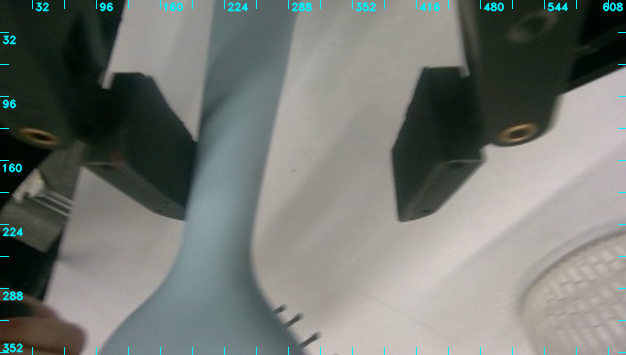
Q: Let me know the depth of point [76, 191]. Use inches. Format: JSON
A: {"estimate_in": 8.8}
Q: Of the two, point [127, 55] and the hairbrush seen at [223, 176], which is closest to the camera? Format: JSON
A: {"estimate": "hairbrush seen at [223, 176]"}
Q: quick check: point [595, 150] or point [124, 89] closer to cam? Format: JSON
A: {"estimate": "point [124, 89]"}
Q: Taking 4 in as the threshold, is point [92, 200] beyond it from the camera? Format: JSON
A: {"estimate": true}
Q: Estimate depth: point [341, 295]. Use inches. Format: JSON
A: {"estimate_in": 9.9}
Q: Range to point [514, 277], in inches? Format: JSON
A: {"estimate_in": 8.9}
